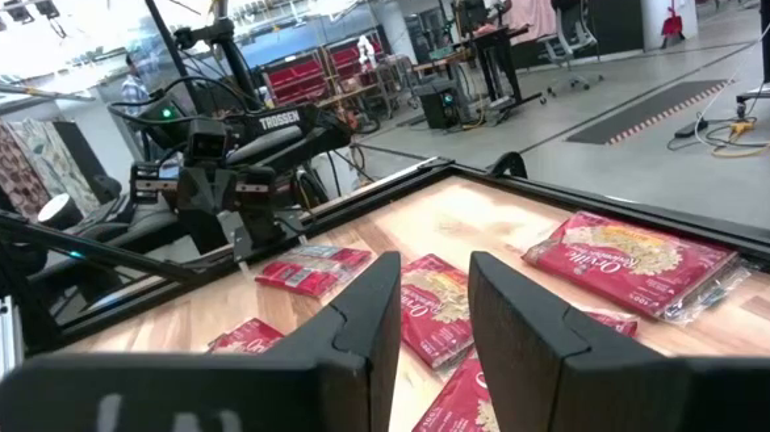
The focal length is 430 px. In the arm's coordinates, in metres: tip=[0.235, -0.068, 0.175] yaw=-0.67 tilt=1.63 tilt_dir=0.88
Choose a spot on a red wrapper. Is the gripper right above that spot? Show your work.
Red wrapper: at (643, 267)
Going straight down, the gripper lands: below the image
Error right in the image ≈ 0.159 m
Error up in the image ≈ 0.231 m
Image right, in the arm's axes = (cos(yaw), sin(yaw)) = (cos(-0.67), sin(-0.67)) = (0.784, -0.621)
Image up, in the arm's axes = (-sin(yaw), cos(yaw)) = (0.621, 0.784)
Move = error right * image right + error up * image up = 0.159 * (0.784, -0.621) + 0.231 * (0.621, 0.784) = (0.268, 0.082) m
Goal = tip + move = (0.235, -0.068) + (0.268, 0.082) = (0.503, 0.014) m
Distance to move = sqrt(0.268^2 + 0.082^2) = 0.280 m
Lined up (within 0.02 m)? 0.280 >= 0.02, so no
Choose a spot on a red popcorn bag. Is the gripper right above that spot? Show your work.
Red popcorn bag: at (435, 305)
Going straight down, the gripper lands: below the image
Error right in the image ≈ -0.023 m
Error up in the image ≈ 0.255 m
Image right, in the arm's axes = (cos(yaw), sin(yaw)) = (cos(-0.67), sin(-0.67)) = (0.784, -0.621)
Image up, in the arm's axes = (-sin(yaw), cos(yaw)) = (0.621, 0.784)
Move = error right * image right + error up * image up = -0.023 * (0.784, -0.621) + 0.255 * (0.621, 0.784) = (0.140, 0.214) m
Goal = tip + move = (0.235, -0.068) + (0.140, 0.214) = (0.375, 0.146) m
Distance to move = sqrt(0.140^2 + 0.214^2) = 0.256 m
Lined up (within 0.02 m)? 0.256 >= 0.02, so no
